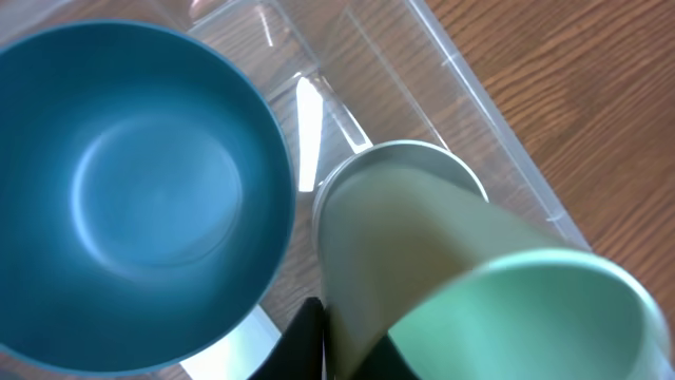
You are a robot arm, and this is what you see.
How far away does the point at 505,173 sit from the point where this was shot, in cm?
That's 15.0 cm.

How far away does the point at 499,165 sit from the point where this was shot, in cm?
That's 15.0 cm.

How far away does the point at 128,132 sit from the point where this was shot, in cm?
That's 22.0 cm.

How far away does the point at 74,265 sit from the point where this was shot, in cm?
That's 20.3 cm.

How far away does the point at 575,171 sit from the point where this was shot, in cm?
That's 29.0 cm.

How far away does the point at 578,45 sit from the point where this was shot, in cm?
That's 29.1 cm.

